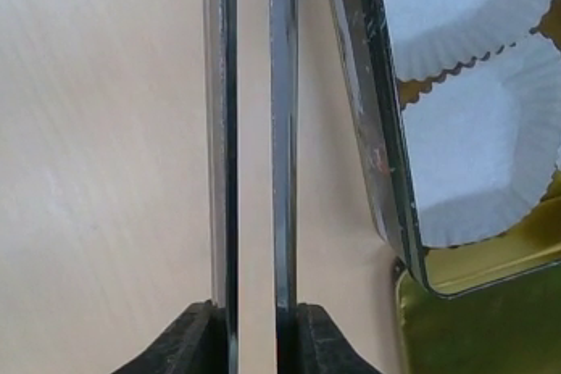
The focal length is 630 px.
In the frame, is the paper cup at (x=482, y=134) right or left of the jaws? Format: JSON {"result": "right"}
Is it true that advancing the gripper 5.2 cm would make its fingertips overshoot the paper cup? Format: JSON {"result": false}
